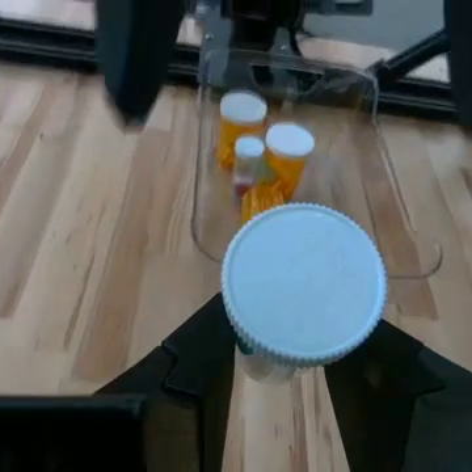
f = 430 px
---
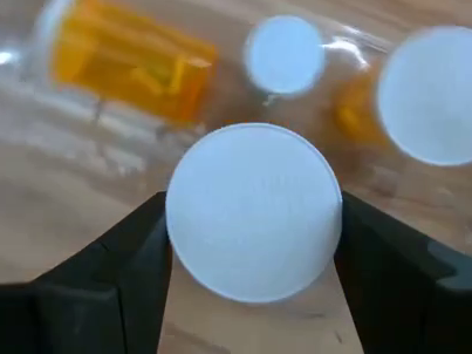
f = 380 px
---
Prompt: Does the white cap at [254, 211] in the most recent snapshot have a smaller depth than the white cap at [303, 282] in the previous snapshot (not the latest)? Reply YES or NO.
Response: NO

